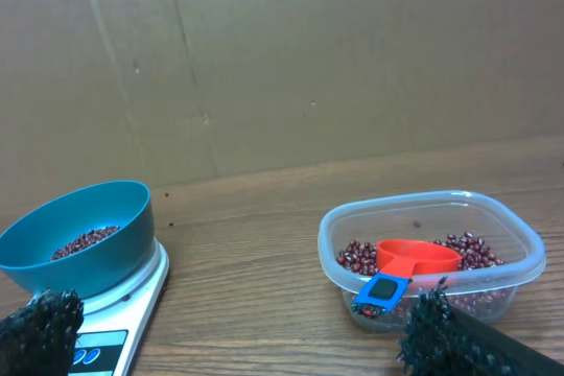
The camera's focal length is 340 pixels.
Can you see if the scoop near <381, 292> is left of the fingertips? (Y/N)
N

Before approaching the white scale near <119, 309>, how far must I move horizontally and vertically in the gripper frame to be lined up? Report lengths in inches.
It's 5.2 inches left and 7.3 inches down in the gripper's frame.

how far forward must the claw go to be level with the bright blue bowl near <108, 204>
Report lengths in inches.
About 12.8 inches.

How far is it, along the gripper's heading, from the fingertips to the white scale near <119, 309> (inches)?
Around 7.3 inches forward.

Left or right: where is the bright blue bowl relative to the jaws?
Left, as far as I can tell.

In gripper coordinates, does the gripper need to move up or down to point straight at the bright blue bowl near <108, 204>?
It's down.

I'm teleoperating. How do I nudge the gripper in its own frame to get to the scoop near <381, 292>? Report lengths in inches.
In the end effector's frame, the offset from the fingertips to the scoop near <381, 292> is 3.2 inches right, 2.9 inches down and 3.6 inches forward.

